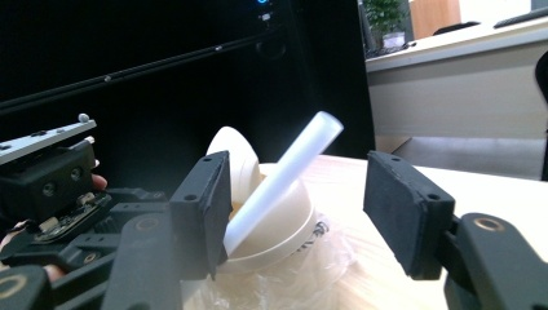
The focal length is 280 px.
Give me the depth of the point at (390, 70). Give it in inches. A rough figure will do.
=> Looks like 61 inches.
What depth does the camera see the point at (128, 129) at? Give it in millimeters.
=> That's 1281 millimeters.
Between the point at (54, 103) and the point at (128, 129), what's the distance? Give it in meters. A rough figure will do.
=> It comes to 0.28 meters.
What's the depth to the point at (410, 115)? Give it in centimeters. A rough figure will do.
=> Roughly 158 centimeters from the viewpoint.
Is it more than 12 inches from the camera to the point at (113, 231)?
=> Nope
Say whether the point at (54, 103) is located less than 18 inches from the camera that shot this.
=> Nope
